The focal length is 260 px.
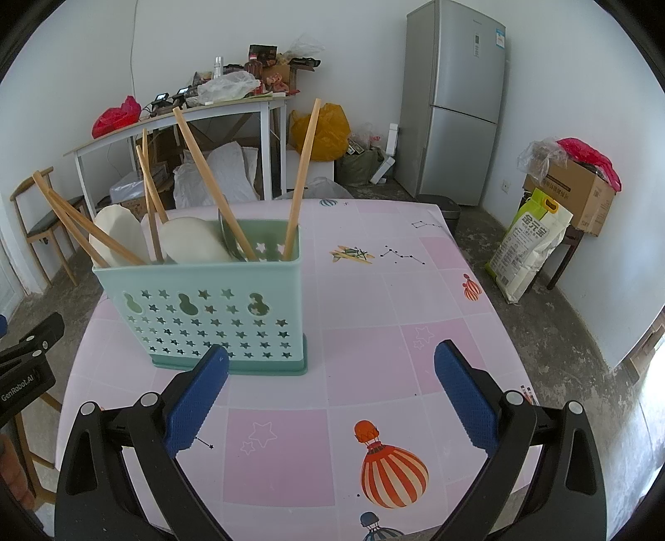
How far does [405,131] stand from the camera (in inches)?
68.76

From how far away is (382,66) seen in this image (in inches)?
60.30

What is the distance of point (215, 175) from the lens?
1343mm

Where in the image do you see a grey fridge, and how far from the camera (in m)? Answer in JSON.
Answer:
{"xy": [457, 100], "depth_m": 1.249}

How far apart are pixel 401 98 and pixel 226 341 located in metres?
2.254

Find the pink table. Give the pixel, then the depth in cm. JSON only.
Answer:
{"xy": [374, 333], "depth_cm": 29.2}

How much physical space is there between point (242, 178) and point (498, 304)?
1.561m

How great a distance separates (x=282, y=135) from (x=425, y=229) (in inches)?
45.57

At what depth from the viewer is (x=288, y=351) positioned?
0.225 m

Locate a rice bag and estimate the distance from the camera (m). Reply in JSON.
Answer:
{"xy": [528, 246], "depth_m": 0.878}

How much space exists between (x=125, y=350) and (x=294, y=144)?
172.1 cm

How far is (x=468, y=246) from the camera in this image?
1.358 m

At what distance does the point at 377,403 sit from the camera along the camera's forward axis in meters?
0.225

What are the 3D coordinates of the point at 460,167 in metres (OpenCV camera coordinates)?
(0.950, -0.786, 1.571)

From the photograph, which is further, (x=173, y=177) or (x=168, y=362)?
(x=173, y=177)

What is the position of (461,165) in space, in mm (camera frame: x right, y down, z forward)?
(957, -800, 1560)

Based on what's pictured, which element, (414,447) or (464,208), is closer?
(414,447)

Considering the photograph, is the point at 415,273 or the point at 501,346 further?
the point at 415,273

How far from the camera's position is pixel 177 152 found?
160.8 centimetres

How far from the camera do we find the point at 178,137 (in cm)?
167.2
